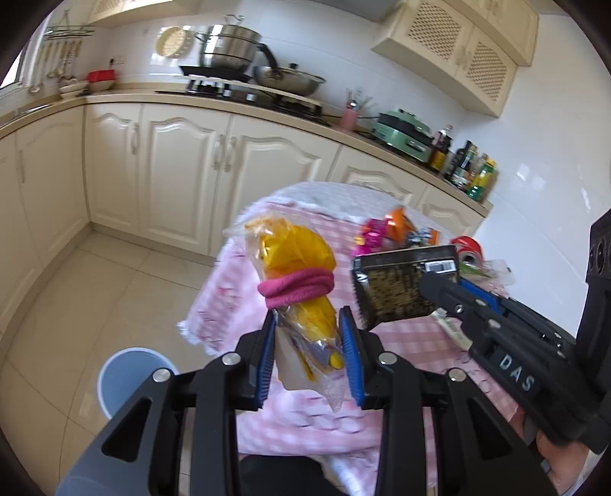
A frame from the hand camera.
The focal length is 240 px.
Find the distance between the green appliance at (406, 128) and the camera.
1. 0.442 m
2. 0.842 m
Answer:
2.
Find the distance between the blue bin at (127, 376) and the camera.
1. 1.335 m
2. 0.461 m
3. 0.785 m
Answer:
2.
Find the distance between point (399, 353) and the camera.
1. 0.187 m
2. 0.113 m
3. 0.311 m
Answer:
1.
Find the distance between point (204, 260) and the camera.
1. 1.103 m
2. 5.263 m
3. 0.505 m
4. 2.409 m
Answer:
1.
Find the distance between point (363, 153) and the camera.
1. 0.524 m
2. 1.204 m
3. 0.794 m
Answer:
3.
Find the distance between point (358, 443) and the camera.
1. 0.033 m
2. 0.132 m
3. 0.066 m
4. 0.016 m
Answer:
2.
